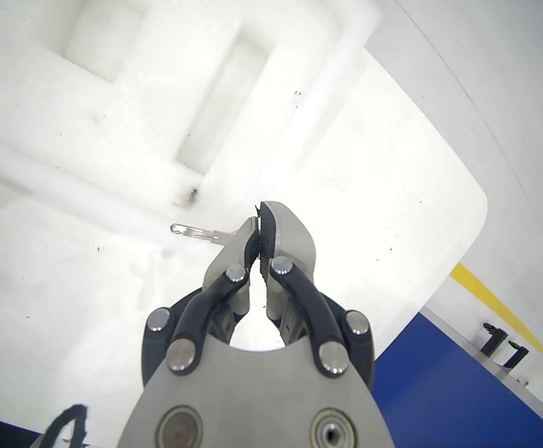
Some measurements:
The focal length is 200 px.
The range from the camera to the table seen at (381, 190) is 21.0 cm.
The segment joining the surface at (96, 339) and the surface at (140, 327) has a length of 4.8 cm.
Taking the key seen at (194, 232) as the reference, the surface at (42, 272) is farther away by 2.8 cm.
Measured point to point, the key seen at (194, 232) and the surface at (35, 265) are 15.7 cm apart.
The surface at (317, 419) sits 4.4 cm from the camera.
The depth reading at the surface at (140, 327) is 21.1 cm.
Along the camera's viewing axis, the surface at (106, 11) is 10.5 cm out.
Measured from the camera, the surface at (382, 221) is 22.4 cm away.
